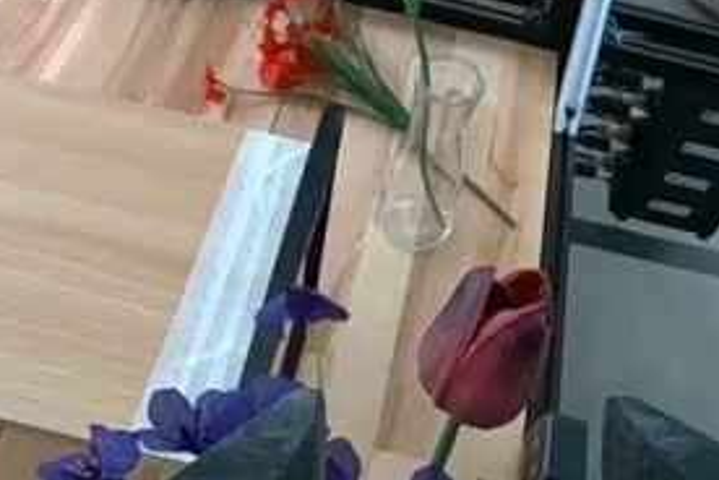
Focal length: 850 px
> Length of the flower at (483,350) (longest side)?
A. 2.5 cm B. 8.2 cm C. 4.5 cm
C
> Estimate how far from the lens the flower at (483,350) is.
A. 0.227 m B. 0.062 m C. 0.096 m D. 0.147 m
A
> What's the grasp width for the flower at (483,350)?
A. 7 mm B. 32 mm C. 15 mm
B
